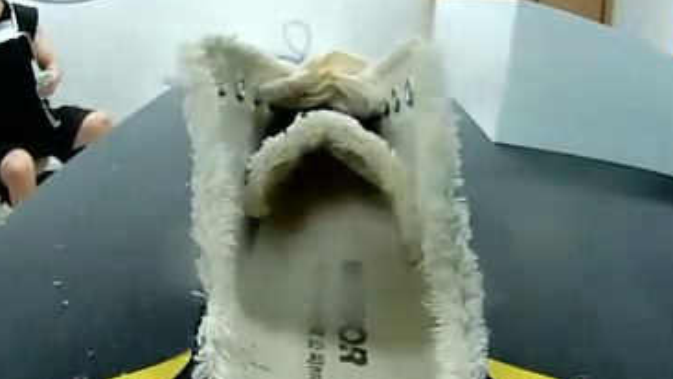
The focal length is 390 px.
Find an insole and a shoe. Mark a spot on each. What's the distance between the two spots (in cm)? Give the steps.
Insole: at (330, 286), depth ~ 13.1 cm
Shoe: at (342, 339), depth ~ 11.3 cm
Difference across the image ~ 1.4 cm
Depth difference = 13.1 - 11.3 = 1.8 cm
Total distance = sqrt(difference across the image**2 + depth difference**2) = sqrt(1.4**2 + 1.8**2) = 2.3 cm
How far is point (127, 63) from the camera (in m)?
1.448
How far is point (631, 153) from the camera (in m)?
0.330
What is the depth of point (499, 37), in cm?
31.8
